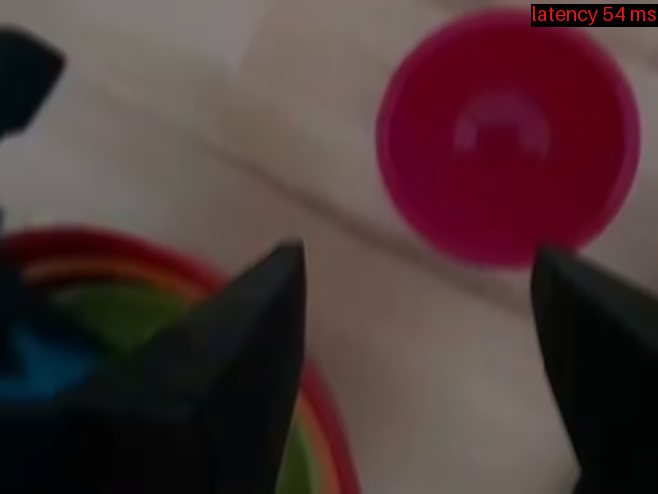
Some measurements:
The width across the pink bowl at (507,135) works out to 11.7 cm.
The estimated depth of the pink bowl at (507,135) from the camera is 31.0 cm.
